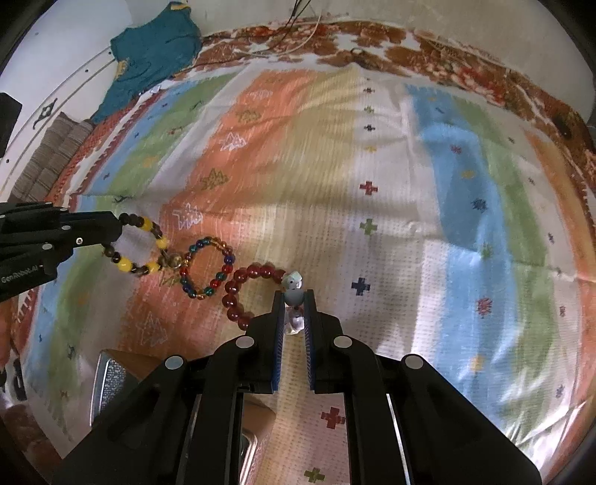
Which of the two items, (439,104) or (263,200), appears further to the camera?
(439,104)

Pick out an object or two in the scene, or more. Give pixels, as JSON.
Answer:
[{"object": "teal garment", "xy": [153, 49]}, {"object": "pale stone bracelet", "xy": [294, 287]}, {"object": "red bead bracelet", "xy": [246, 295]}, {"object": "multicoloured bead bracelet", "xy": [207, 267]}, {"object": "yellow-and-dark bracelet", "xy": [140, 246]}]

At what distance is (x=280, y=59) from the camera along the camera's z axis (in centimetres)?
43.3

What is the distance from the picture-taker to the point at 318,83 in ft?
1.14

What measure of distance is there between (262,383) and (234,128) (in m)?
0.34

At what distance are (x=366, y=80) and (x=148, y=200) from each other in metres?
0.42

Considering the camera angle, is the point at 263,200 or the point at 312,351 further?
the point at 263,200

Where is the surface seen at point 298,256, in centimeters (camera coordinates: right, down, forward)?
(0.1, 1.1, 21.1)

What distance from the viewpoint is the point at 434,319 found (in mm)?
165

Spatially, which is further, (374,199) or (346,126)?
(346,126)

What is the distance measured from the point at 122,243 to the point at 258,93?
1.095ft

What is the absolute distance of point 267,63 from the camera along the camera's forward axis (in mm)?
422

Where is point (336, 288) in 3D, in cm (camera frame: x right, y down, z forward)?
(3.3, 3.8, 19.3)

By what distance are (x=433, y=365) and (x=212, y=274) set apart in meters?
0.22

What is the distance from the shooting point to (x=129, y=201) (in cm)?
25.2

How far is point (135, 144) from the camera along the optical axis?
33.7cm

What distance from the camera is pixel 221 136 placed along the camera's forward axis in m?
0.30

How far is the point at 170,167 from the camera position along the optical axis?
0.935ft
